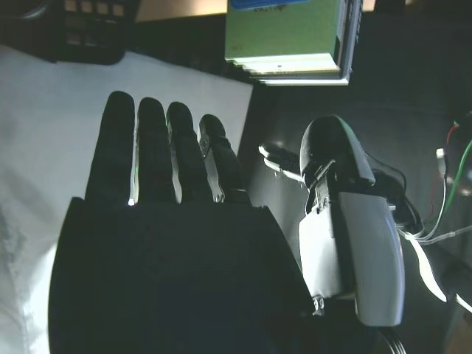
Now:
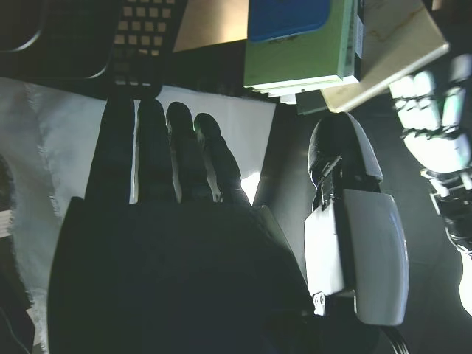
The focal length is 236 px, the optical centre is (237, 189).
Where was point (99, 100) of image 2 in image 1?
[47, 62]
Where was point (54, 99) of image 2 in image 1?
out of view
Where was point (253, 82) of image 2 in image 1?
[235, 54]
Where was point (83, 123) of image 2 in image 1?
[26, 89]
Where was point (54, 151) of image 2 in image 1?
out of view
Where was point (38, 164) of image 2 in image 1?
out of view
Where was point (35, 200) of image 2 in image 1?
out of view
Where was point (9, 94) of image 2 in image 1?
out of view
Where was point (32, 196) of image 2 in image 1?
out of view
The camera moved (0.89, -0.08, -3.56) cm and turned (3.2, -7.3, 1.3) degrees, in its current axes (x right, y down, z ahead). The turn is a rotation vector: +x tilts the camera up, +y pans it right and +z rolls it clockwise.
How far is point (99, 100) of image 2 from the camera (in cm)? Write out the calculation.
Same point in image 1: (47, 62)
Lens distortion: too large to triangulate
Depth ≈ 31.7 cm
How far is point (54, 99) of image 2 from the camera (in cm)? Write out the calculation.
Same point in image 1: out of view, so can't triangulate
Depth ≈ 28.1 cm
